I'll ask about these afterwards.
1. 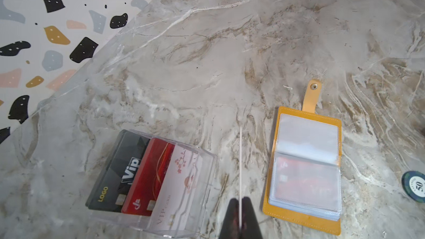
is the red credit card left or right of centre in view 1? left
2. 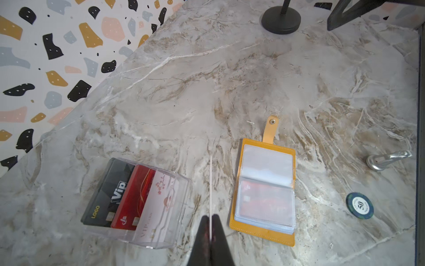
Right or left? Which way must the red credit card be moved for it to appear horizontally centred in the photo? right
